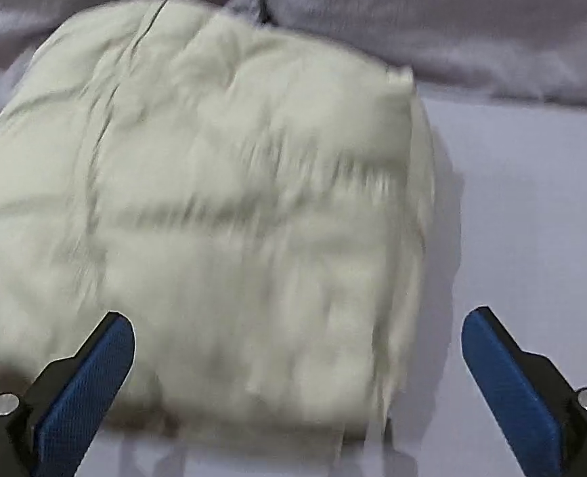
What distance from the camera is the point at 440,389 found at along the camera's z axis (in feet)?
0.600

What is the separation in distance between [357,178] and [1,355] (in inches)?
6.43

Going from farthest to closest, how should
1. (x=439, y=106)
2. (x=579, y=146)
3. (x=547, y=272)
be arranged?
(x=439, y=106) > (x=579, y=146) > (x=547, y=272)

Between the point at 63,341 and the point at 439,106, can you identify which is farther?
the point at 439,106

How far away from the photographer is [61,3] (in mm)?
299

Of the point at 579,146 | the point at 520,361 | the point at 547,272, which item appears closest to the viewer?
the point at 520,361

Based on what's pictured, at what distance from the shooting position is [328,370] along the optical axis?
0.460ft

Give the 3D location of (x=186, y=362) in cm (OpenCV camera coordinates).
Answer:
(-3.7, 4.4, 13.7)

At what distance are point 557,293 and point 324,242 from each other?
0.145 metres

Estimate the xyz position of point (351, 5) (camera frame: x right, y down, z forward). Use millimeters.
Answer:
(45, -177, 280)

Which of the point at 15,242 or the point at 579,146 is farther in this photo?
the point at 579,146

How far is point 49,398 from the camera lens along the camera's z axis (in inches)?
2.66

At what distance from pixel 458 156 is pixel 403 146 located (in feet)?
0.409

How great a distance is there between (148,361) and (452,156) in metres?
0.230

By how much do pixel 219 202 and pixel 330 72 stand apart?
7.4cm

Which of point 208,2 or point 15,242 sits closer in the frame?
point 15,242

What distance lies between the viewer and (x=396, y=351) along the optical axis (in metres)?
0.149

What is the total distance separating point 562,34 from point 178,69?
0.910 feet

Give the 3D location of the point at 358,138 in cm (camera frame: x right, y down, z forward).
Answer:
(2.4, -3.7, 15.1)

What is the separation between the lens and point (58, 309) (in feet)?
0.448

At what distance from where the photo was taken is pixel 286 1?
1.015 ft

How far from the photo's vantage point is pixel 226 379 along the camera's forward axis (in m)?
0.139

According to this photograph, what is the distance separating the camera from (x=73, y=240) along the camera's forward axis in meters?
0.144
